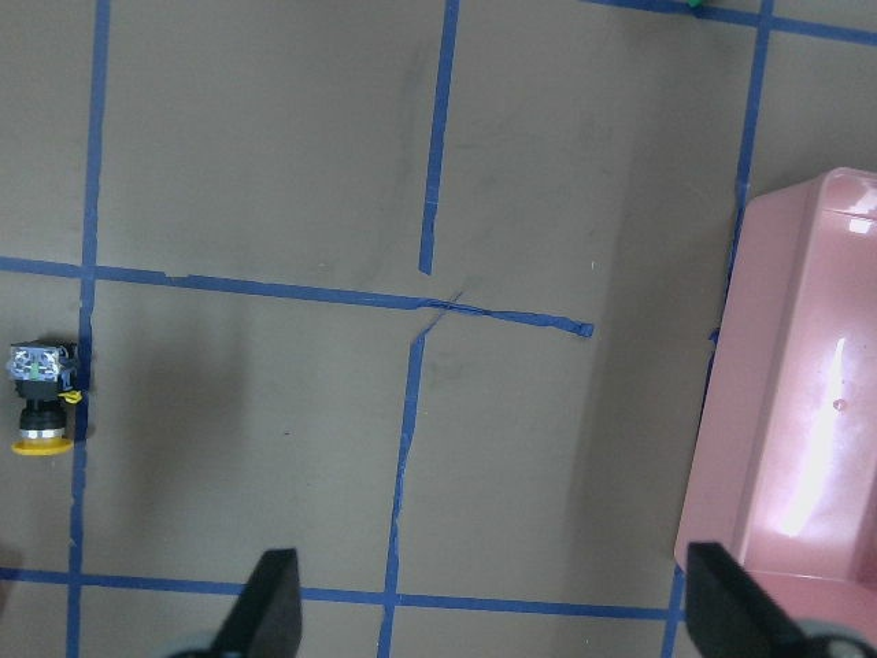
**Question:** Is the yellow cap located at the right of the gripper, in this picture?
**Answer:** nope

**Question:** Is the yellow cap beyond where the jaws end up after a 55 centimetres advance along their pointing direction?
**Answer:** nope

